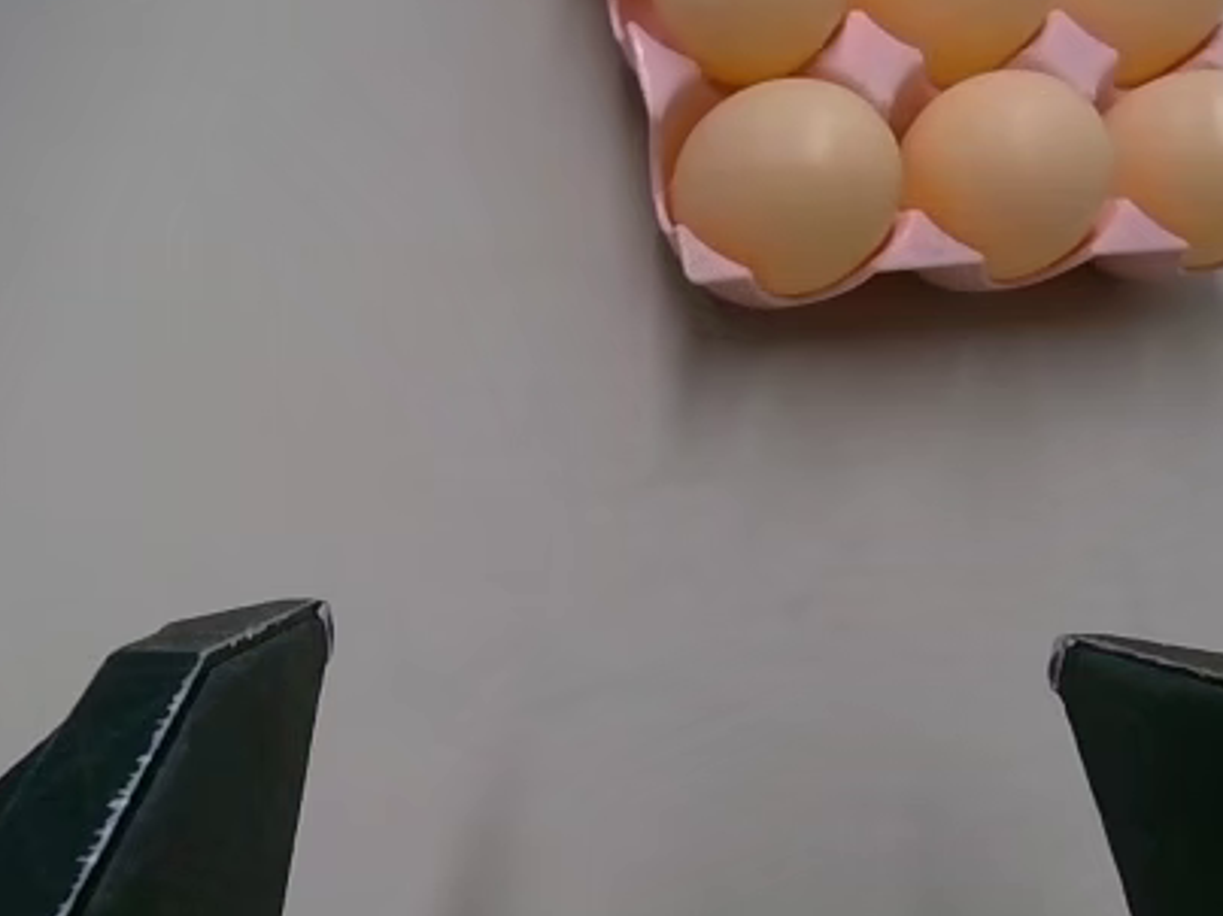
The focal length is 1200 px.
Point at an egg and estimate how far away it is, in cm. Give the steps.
Position in the image: (787, 180)
Opposite edges: (708, 115), (880, 244)
Size in the image = sqrt((880 - 708)**2 + (244 - 115)**2) = 215 px
Real size ~ 4.2 cm
Distance from the camera = focal length * real size / size in the image = 1200 * 4.2 / 215 = 23.4 cm
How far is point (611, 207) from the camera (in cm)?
25.9
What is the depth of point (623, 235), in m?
0.255
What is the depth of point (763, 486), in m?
0.228
